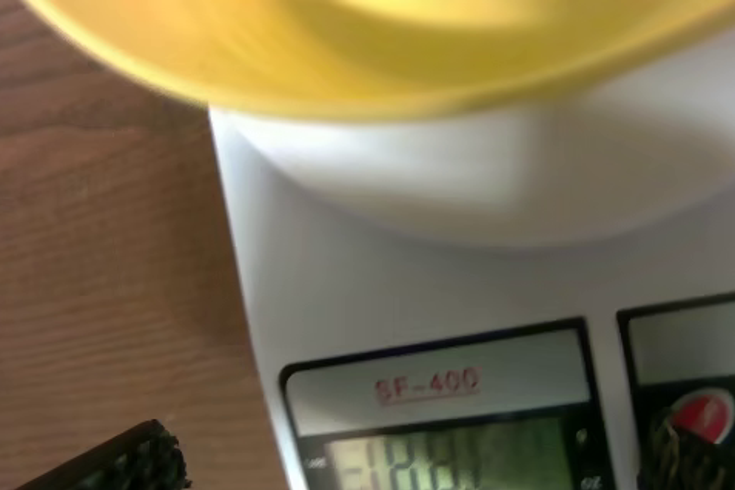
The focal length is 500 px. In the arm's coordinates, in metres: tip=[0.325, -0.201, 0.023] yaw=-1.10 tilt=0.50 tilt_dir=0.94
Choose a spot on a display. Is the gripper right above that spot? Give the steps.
Display: at (453, 461)
Where the gripper would land: (421, 435)
Offset right in the image ~ 0.006 m
Offset up in the image ~ -0.005 m
Image right, in the arm's axes = (cos(yaw), sin(yaw)) = (cos(-1.10), sin(-1.10)) = (0.454, -0.891)
Image up, in the arm's axes = (-sin(yaw), cos(yaw)) = (0.891, 0.454)
Move = offset right * image right + offset up * image up = 0.006 * (0.454, -0.891) + (-0.005) * (0.891, 0.454) = (-0.002, -0.008) m
Target = tip + move = (0.325, -0.201) + (-0.002, -0.008) = (0.323, -0.209) m
Distance to move = sqrt((-0.002)**2 + (-0.008)**2) = 0.008 m
Lined up (within 0.02 m)? 0.008 < 0.02, so yes
